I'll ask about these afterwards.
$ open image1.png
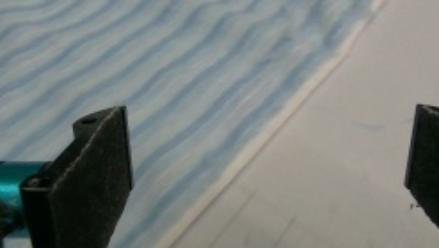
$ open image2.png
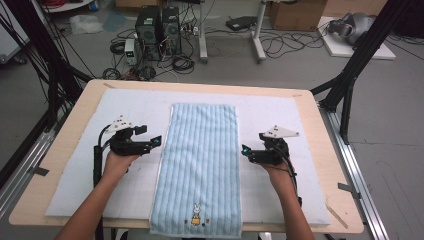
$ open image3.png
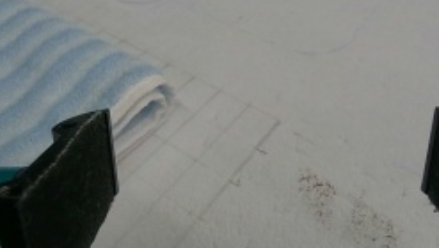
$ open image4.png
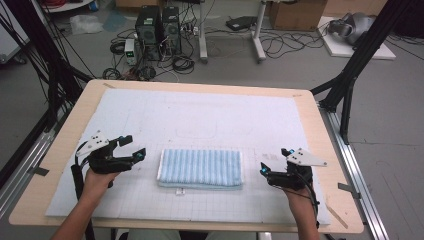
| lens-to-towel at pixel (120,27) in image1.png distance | 0.23 meters |
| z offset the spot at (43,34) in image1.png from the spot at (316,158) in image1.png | 0.06 meters |
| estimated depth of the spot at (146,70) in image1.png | 0.21 meters |
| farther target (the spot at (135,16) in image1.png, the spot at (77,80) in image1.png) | The spot at (135,16) in image1.png |
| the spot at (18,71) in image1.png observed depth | 0.21 meters |
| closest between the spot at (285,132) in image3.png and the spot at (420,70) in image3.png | The spot at (285,132) in image3.png |
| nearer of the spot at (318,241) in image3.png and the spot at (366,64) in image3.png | The spot at (318,241) in image3.png |
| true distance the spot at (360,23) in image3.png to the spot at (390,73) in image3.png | 0.06 meters |
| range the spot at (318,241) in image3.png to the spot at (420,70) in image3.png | 0.15 meters |
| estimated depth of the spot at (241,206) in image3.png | 0.17 meters |
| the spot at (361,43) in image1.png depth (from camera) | 0.22 meters |
